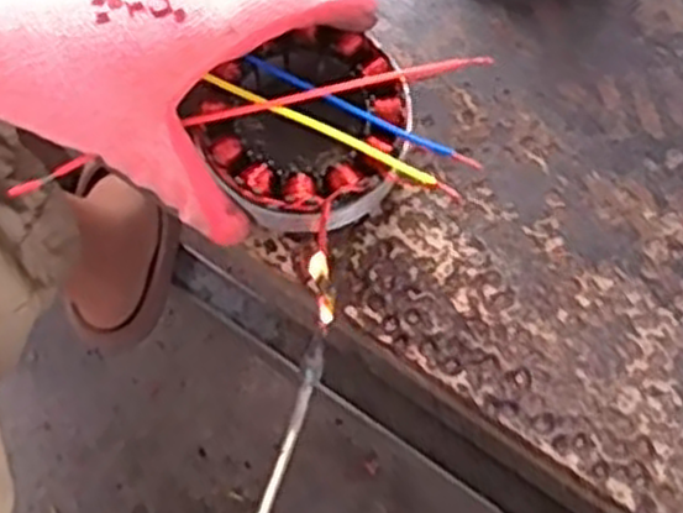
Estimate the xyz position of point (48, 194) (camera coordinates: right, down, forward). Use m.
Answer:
(-0.181, -0.039, 0.582)

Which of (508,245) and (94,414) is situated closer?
(508,245)

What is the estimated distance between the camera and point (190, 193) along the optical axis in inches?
14.17

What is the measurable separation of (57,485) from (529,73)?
67.3 centimetres

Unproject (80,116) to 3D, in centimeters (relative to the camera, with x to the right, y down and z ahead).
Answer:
(-9.4, -5.1, 33.5)

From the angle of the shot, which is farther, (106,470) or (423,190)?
(106,470)

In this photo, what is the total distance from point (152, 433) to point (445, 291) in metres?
0.61

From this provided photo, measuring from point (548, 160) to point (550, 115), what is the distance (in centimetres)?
2.1

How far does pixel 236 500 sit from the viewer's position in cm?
90.4

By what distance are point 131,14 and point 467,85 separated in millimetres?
158

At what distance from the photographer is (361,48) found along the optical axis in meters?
0.38

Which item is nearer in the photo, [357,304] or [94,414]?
[357,304]

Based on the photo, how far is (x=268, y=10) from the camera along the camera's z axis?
0.34 meters

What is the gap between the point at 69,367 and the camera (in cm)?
93.1

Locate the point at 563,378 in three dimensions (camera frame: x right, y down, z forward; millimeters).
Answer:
(88, 47, 381)

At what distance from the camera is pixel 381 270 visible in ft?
1.29

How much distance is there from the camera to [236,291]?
31.73 inches

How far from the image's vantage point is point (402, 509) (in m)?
0.89

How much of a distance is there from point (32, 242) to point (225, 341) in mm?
404

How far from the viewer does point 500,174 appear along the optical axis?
404 mm

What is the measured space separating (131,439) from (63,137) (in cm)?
63.8
